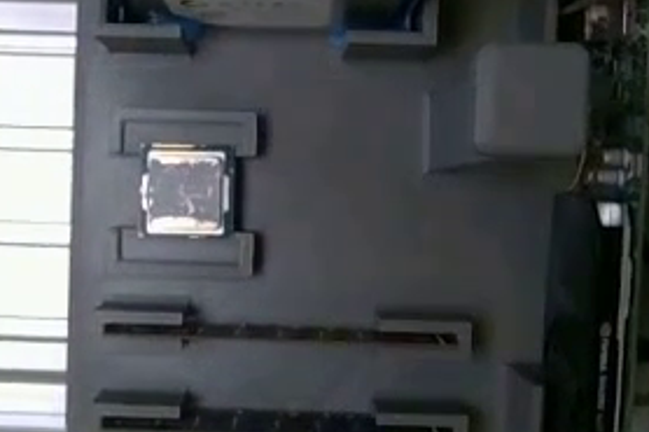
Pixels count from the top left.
A gripper closing on the small silver chip needs an opening of about 3.5 centimetres.
